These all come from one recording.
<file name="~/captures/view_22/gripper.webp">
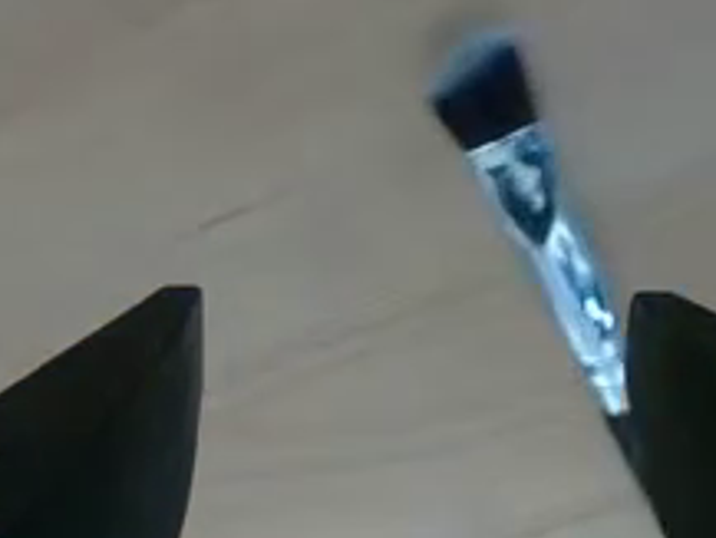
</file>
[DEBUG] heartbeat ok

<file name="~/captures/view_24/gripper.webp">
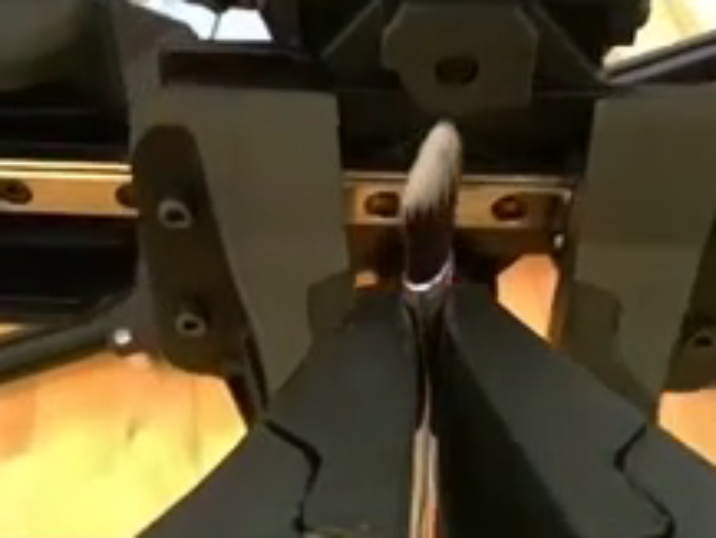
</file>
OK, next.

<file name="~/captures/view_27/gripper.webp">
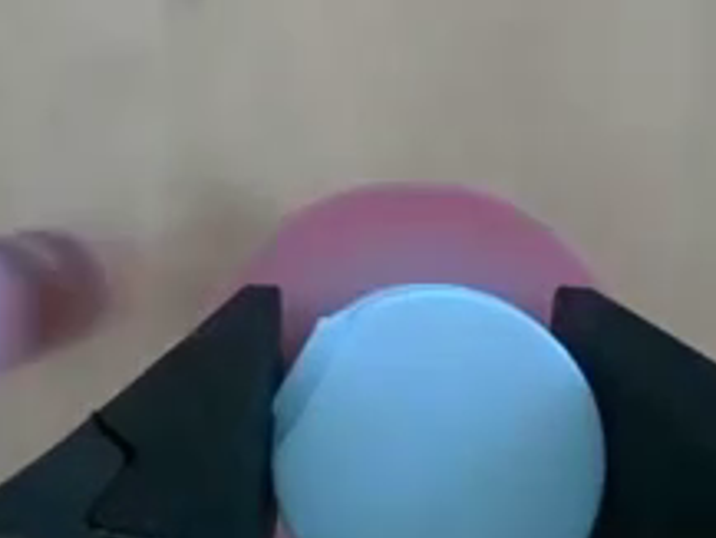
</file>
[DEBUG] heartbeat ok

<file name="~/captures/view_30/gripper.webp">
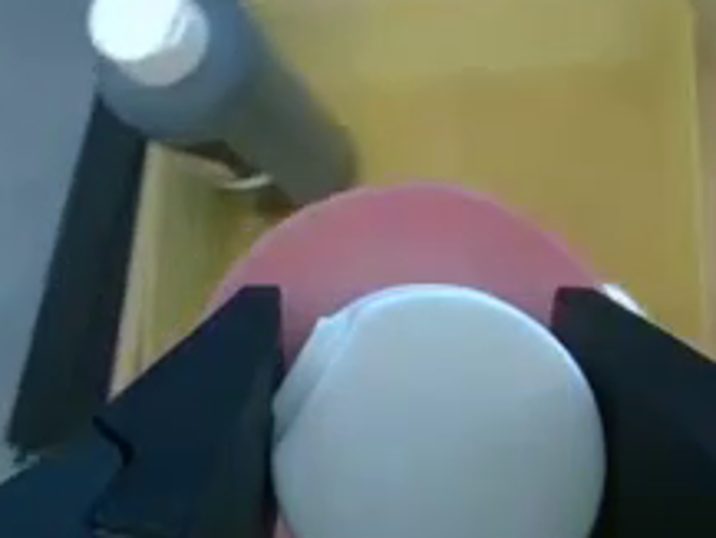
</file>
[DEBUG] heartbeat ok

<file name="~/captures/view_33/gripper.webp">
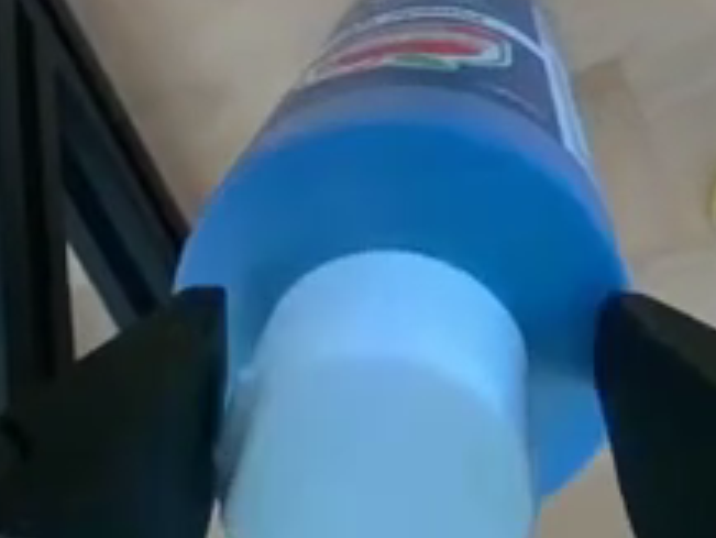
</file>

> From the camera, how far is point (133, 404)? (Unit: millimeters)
78 millimetres
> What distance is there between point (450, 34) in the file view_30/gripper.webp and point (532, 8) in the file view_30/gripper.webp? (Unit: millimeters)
36 millimetres
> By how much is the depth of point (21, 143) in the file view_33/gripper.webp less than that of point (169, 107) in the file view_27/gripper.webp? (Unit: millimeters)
87 millimetres
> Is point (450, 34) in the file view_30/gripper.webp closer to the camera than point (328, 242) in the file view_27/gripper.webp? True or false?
False
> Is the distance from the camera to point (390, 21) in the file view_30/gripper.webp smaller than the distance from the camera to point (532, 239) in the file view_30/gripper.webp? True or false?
False
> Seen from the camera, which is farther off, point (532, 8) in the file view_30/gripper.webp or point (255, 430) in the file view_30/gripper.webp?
Point (532, 8) in the file view_30/gripper.webp
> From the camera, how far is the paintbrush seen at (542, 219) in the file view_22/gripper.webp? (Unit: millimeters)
136 millimetres
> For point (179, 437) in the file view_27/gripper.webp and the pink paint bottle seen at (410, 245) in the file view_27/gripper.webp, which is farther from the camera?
The pink paint bottle seen at (410, 245) in the file view_27/gripper.webp
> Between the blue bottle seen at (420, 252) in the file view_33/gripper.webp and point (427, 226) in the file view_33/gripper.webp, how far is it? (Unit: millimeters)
3 millimetres
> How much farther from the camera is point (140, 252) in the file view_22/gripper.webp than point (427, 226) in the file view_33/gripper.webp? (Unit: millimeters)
38 millimetres
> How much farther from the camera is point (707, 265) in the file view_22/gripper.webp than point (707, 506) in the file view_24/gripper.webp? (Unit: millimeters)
73 millimetres
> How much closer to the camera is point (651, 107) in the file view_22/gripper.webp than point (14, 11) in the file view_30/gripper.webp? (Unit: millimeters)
1354 millimetres
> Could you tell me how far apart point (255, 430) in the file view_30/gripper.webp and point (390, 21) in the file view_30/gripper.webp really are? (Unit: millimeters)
322 millimetres
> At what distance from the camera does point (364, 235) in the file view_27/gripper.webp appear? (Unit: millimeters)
112 millimetres
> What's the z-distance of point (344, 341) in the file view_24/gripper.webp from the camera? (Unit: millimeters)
92 millimetres
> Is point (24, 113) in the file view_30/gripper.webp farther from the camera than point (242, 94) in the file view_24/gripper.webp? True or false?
True
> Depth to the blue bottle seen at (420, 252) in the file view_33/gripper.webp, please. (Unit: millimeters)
108 millimetres
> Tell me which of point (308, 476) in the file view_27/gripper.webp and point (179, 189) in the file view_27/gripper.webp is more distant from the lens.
Point (179, 189) in the file view_27/gripper.webp
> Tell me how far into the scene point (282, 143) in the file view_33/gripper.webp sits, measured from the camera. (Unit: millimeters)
114 millimetres
